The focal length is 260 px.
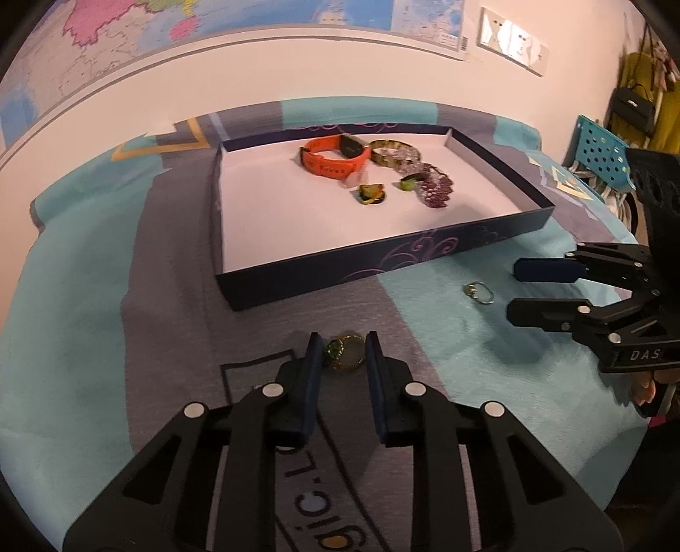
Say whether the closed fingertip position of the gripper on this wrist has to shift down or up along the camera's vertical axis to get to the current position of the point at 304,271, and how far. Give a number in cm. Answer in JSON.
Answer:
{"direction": "up", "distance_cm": 3.6}

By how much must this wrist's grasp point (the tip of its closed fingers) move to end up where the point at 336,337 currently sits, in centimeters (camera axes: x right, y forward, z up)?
(-0.3, 0.3, 0.1)

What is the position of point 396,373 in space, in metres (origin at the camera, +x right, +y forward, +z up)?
(0.020, 0.090, -0.036)

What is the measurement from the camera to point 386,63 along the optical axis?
288 mm

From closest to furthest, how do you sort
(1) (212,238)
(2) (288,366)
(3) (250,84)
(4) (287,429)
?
(4) (287,429)
(2) (288,366)
(1) (212,238)
(3) (250,84)

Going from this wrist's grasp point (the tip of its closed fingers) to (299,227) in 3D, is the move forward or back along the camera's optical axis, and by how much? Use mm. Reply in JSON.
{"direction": "forward", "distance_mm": 53}

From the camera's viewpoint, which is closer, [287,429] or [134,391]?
[287,429]

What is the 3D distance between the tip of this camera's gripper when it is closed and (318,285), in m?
0.035

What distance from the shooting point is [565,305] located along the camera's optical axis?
10.3cm

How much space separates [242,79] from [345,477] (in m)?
0.392

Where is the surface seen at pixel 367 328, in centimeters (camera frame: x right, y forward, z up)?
(1.4, 13.8, -2.9)

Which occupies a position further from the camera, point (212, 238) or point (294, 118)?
point (294, 118)

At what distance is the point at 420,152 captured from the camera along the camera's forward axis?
28.8 centimetres

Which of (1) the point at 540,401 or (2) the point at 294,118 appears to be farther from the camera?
(2) the point at 294,118

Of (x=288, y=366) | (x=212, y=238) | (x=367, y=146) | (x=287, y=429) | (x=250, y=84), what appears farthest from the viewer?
(x=250, y=84)

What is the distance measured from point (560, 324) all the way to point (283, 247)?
0.579 feet

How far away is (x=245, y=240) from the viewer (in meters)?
0.172

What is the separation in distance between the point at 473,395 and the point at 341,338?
7.9 cm

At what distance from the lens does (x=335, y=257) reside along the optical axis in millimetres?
133

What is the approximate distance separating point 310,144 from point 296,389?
23.8 cm

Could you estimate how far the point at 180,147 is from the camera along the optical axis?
0.259 metres

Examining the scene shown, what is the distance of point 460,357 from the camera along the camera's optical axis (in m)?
0.129

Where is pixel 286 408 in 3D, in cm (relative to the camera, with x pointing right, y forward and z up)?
(-1.8, 7.4, -4.2)

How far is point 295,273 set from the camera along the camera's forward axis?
0.132m

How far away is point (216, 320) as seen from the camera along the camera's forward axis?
0.435ft

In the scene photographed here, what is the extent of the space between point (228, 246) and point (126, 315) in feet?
0.288

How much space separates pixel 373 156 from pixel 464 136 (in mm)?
144
